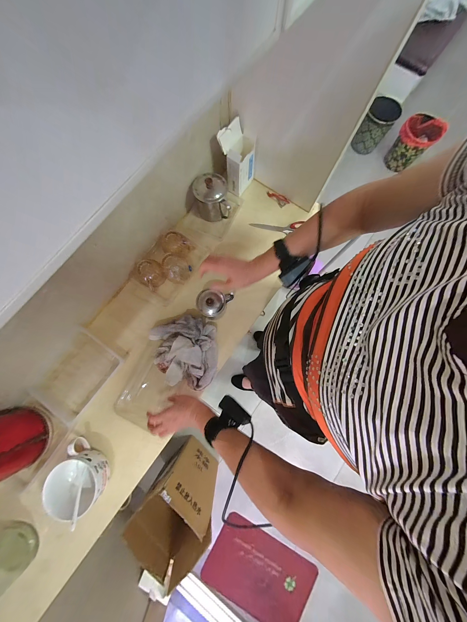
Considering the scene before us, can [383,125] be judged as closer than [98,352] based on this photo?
No

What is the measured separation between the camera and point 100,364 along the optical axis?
61.6 cm

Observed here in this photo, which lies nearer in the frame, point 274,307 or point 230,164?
point 230,164

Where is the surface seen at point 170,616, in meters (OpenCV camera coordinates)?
(-0.347, 1.678, 1.139)

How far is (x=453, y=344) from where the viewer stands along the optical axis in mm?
146

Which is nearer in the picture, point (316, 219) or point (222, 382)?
point (316, 219)

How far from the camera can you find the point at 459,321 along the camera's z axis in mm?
150

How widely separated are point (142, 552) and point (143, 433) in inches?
21.80

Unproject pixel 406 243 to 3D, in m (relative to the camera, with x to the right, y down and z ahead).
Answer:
(0.171, -0.067, 0.205)

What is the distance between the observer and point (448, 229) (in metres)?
0.182

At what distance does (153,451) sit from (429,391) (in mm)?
682

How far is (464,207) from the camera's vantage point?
0.587 ft

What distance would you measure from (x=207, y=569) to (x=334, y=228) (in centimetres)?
181.0

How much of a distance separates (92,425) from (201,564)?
4.083 ft

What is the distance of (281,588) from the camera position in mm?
1120

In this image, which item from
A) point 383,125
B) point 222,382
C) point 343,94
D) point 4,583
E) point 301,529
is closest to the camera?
point 301,529

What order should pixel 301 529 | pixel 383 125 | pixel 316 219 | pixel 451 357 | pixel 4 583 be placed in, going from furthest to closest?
pixel 383 125, pixel 4 583, pixel 316 219, pixel 301 529, pixel 451 357

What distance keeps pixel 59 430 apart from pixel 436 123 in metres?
2.662

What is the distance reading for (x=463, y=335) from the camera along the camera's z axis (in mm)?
144

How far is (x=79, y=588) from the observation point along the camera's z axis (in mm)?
1124

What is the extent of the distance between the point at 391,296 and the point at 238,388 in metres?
1.221

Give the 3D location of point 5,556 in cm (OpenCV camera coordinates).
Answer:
(-56.1, 60.7, 51.2)

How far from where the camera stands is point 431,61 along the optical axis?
1297mm
